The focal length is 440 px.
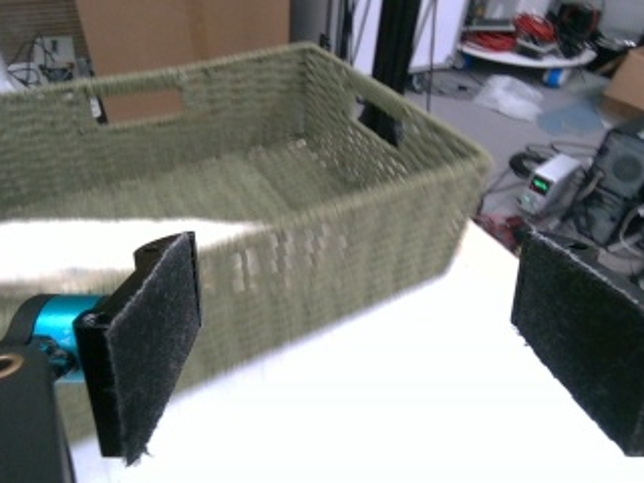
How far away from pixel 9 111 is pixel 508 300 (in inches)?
17.69

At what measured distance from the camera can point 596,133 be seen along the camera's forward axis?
208.2 cm

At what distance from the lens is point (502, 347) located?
33.4cm

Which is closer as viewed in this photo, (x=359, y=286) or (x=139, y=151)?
(x=359, y=286)

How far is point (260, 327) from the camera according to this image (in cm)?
29.1

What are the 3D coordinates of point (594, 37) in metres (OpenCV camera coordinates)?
(1.596, -1.197, 2.581)

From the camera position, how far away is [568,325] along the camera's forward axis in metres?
0.084

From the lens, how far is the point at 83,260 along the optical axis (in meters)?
0.360

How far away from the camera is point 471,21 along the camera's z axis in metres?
2.476

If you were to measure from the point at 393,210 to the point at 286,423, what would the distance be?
153 millimetres

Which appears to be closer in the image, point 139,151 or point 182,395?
point 182,395

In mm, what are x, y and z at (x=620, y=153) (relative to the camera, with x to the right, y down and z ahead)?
(879, -257, 1299)

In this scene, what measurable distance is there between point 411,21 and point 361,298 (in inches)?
43.70

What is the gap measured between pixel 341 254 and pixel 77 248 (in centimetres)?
23.7

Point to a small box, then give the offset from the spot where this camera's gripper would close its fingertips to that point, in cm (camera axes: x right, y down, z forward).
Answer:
(558,180), offset (76.9, -20.7, 133.4)

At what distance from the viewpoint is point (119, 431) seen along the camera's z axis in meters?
0.067

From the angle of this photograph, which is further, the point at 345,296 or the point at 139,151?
the point at 139,151

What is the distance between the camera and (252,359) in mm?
309
